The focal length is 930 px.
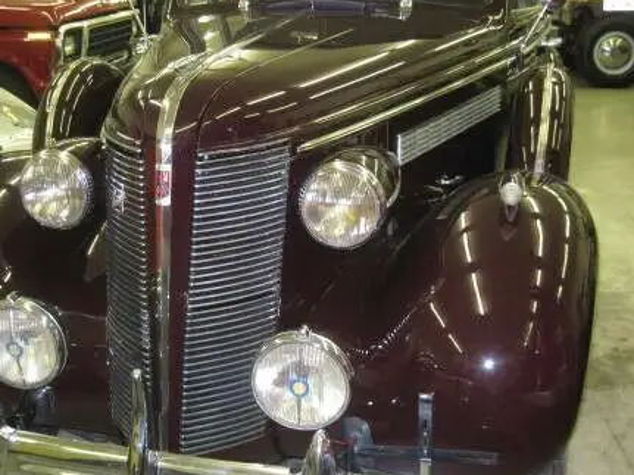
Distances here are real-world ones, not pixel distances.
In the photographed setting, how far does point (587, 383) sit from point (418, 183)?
131 centimetres

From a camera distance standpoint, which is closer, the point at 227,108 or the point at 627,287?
the point at 227,108

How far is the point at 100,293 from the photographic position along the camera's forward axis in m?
2.73

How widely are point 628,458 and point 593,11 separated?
860 cm

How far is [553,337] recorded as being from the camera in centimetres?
240

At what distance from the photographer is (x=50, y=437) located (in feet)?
7.69

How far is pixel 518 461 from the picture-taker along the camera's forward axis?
7.85ft

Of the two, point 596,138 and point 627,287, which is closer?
point 627,287

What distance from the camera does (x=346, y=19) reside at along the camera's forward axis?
3.49 metres

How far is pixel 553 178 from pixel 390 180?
26.4 inches

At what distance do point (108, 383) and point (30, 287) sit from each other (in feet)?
1.23

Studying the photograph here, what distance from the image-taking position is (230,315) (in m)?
2.46

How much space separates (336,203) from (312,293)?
272 mm

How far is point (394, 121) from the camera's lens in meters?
3.07

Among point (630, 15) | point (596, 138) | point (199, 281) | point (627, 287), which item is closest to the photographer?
point (199, 281)

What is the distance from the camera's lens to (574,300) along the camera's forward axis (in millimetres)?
2493

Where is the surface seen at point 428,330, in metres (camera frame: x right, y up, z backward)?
(0.29, -0.24, -2.44)

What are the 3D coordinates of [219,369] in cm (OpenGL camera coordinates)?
(-26, -35, -247)

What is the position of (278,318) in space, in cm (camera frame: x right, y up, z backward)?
(-10, -22, -254)

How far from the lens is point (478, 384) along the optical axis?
2361 millimetres

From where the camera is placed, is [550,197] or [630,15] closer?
[550,197]

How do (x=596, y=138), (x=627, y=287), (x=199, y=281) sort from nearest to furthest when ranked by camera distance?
(x=199, y=281), (x=627, y=287), (x=596, y=138)

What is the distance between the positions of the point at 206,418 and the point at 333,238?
0.59 metres
